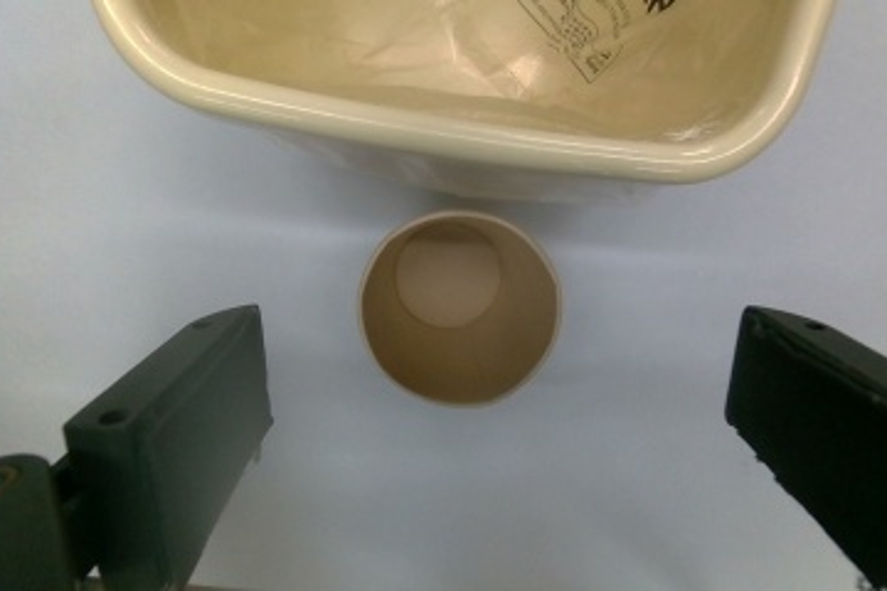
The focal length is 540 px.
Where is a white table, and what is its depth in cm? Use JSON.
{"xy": [72, 222], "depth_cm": 25.7}
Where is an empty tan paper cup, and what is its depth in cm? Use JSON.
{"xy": [459, 306], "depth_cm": 26.9}
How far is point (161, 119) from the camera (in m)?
0.249
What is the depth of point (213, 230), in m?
0.260
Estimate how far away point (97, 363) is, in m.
0.270
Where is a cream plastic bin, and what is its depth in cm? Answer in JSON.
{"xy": [457, 139], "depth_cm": 11.9}
